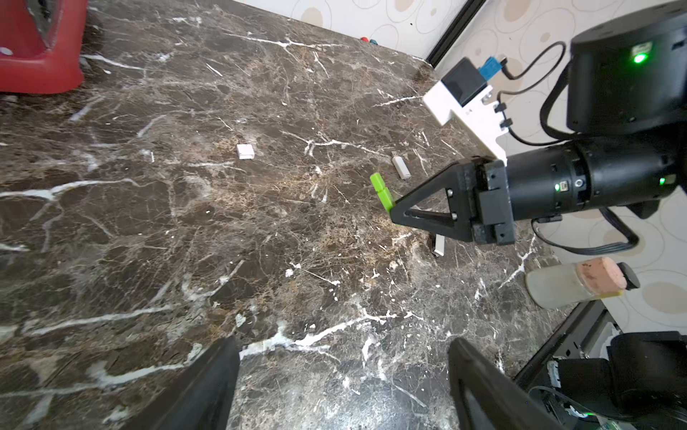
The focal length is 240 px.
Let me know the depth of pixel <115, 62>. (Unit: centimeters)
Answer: 28.4 centimeters, roughly.
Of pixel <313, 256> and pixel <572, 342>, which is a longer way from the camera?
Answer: My answer is pixel <572, 342>.
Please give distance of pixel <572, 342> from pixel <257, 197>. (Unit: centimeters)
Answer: roughly 56.2 centimeters
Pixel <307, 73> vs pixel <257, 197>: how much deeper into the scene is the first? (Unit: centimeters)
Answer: Pixel <307, 73> sits 15.4 centimeters further back.
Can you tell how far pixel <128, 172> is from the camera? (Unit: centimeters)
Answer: I'd estimate 23.8 centimeters.
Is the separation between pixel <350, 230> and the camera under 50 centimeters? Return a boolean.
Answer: True
